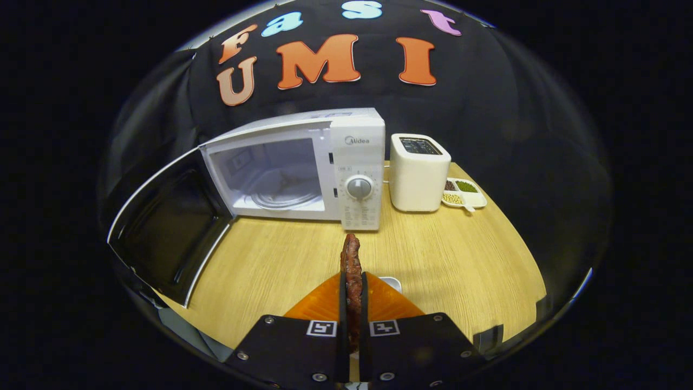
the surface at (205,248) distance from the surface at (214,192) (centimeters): 16.9
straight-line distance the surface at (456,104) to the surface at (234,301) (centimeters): 103.3
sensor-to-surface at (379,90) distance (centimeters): 57.5
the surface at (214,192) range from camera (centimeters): 35.6
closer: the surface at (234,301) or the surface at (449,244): surface at (234,301)
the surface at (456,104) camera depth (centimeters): 55.1
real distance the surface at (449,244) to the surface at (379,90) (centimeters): 67.3
